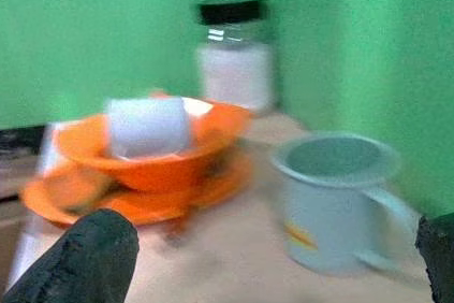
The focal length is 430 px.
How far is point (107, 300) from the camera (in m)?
0.083
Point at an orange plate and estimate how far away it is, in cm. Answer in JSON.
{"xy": [143, 208], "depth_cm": 39.9}
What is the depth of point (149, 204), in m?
0.407
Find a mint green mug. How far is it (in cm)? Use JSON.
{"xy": [338, 203], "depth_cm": 27.6}
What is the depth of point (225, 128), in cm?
44.6
